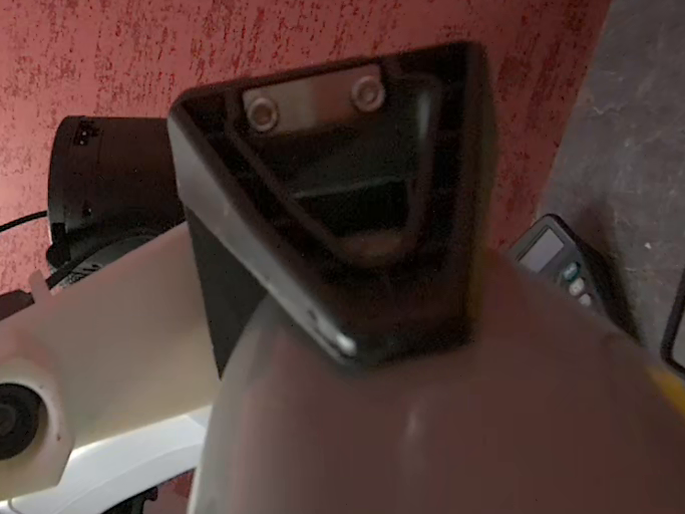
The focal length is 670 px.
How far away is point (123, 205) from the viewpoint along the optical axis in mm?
228

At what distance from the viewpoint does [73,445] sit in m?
0.17

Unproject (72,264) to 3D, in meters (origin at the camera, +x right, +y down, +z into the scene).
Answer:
(-0.101, 0.003, 0.236)

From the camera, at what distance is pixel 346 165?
0.14m

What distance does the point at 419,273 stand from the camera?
94 mm

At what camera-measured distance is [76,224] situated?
0.747 feet

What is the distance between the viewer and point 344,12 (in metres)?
0.69

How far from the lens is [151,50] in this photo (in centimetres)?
65.4

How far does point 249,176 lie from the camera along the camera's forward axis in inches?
4.64

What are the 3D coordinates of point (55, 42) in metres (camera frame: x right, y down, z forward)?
(-0.292, -0.204, 0.630)

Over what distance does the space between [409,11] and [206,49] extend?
20.8 centimetres

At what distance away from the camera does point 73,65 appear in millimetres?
642

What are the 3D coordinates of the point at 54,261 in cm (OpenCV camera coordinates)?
(-10.9, 0.2, 23.9)
